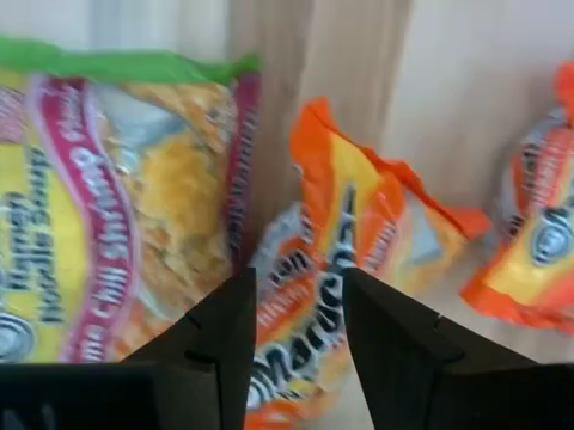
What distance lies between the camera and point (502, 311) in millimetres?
178

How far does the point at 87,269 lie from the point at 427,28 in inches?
6.79

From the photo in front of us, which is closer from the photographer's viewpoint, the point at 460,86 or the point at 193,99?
the point at 193,99

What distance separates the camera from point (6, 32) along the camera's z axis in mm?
140

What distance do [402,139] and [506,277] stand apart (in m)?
0.077

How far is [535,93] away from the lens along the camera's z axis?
0.632 feet

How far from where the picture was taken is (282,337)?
0.438 feet

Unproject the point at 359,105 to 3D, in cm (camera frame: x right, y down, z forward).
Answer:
(3.2, -4.9, 17.6)

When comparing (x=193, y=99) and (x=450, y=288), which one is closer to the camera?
(x=193, y=99)

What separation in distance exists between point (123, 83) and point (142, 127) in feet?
0.068

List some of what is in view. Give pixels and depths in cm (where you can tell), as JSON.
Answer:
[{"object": "crumpled orange packet", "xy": [356, 227]}, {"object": "green-trimmed packet", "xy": [95, 203], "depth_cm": 13.1}]

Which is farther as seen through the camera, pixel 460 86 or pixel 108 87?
pixel 460 86

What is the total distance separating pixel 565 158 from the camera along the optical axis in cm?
16.6

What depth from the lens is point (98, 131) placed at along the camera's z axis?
12.9cm

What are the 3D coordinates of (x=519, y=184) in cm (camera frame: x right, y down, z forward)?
(10.6, -1.4, 18.3)

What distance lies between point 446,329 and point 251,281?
45mm

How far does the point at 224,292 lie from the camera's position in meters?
0.087

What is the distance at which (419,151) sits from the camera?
18.8 cm
